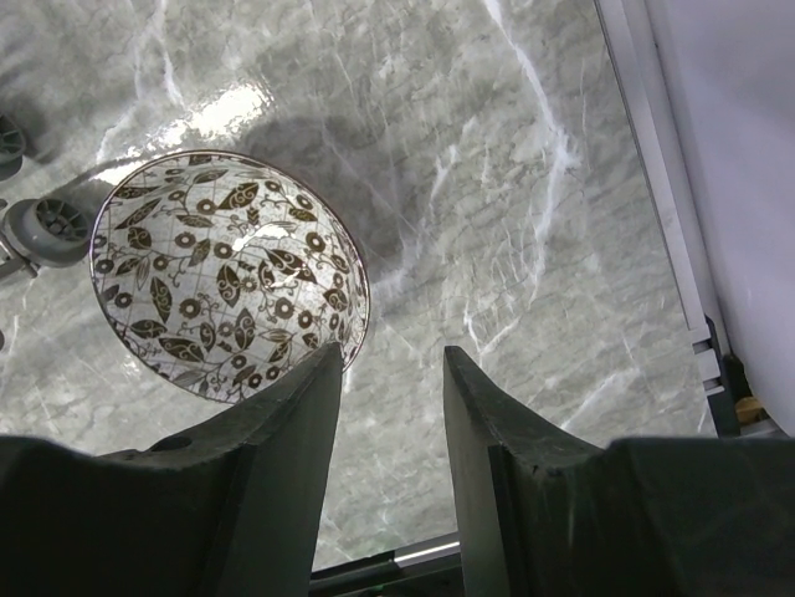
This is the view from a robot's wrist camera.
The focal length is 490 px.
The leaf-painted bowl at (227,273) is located 0.135 m from the end effector's fingertips.
